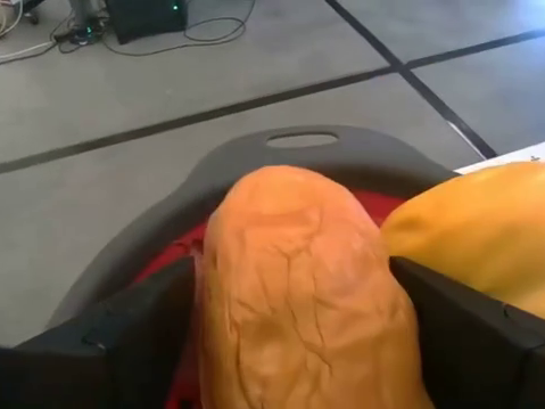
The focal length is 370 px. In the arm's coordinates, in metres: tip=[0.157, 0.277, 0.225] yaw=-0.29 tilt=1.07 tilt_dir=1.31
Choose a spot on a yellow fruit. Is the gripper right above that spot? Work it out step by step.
Yellow fruit: pixel (525, 245)
Where the gripper would land: (298, 273)
Error right in the picture: about 0.053 m
Error up in the picture: about -0.007 m, ignoring height (the point only appears above the landing spot because of the viewpoint)
Picture right, in the arm's axes = (cos(yaw), sin(yaw)) = (cos(-0.29), sin(-0.29)) = (0.958, -0.286)
Picture up, in the arm's axes = (-sin(yaw), cos(yaw)) = (0.286, 0.958)
Move = error right * picture right + error up * picture up = 0.053 * (0.958, -0.286) + (-0.007) * (0.286, 0.958) = (0.049, -0.022) m
Target = tip + move = (0.157, 0.277) + (0.049, -0.022) = (0.206, 0.255) m
Distance to move = sqrt(0.049^2 + (-0.022)^2) = 0.054 m
Lined up (within 0.02 m)? 0.054 >= 0.02, so no
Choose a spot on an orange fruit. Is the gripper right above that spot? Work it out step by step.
Orange fruit: pixel (302, 296)
Where the gripper would land: (298, 273)
Error right in the picture: about 0.000 m
Error up in the picture: about -0.018 m
Picture right, in the arm's axes = (cos(yaw), sin(yaw)) = (cos(-0.29), sin(-0.29)) = (0.958, -0.286)
Picture up, in the arm's axes = (-sin(yaw), cos(yaw)) = (0.286, 0.958)
Move = error right * picture right + error up * picture up = 0.000 * (0.958, -0.286) + (-0.018) * (0.286, 0.958) = (-0.005, -0.017) m
Target = tip + move = (0.157, 0.277) + (-0.005, -0.017) = (0.152, 0.260) m
Distance to move = sqrt((-0.005)^2 + (-0.017)^2) = 0.018 m
Lined up (within 0.02 m)? 0.018 < 0.02, so yes
